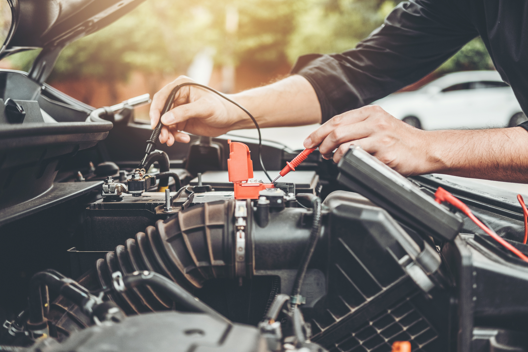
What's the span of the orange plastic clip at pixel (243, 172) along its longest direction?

0.070 m

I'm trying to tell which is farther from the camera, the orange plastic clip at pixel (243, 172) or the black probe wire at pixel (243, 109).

the black probe wire

